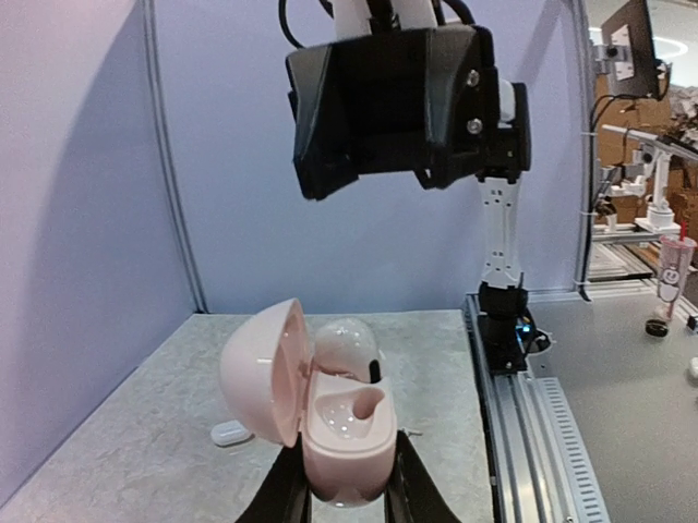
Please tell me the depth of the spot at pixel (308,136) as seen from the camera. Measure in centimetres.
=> 11.0cm
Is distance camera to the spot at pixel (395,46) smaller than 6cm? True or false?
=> false
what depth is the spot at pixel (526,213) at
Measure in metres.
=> 0.778m
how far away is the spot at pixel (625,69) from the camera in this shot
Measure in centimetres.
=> 57.9cm
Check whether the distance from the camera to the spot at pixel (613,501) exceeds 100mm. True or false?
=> true
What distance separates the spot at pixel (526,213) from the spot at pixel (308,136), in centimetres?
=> 79.3cm
